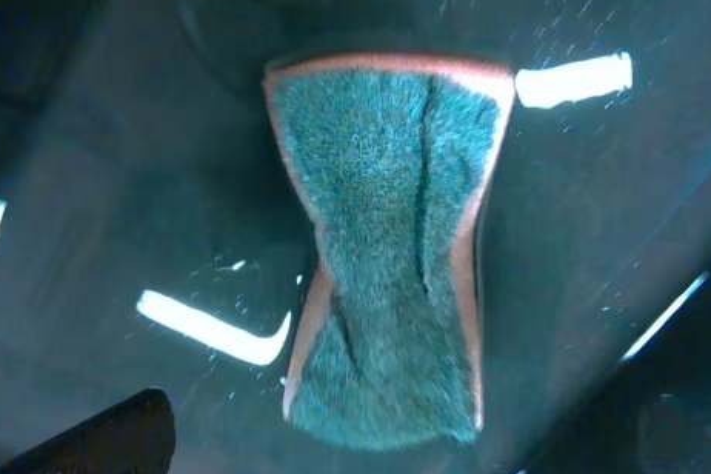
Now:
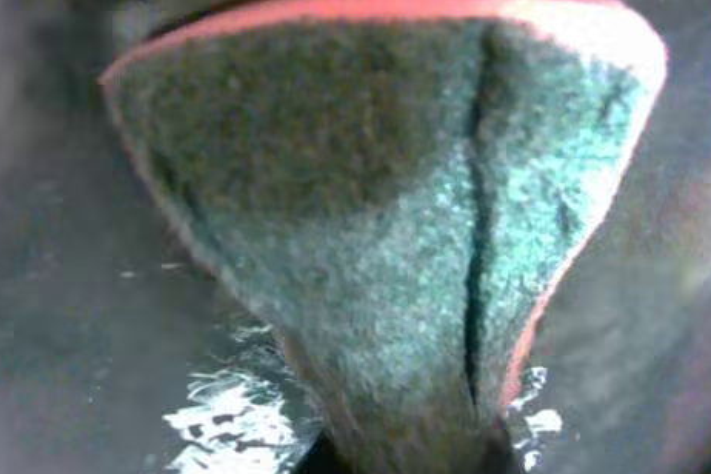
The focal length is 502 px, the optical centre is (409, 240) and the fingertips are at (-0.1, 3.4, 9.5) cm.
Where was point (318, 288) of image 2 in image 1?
[349, 181]
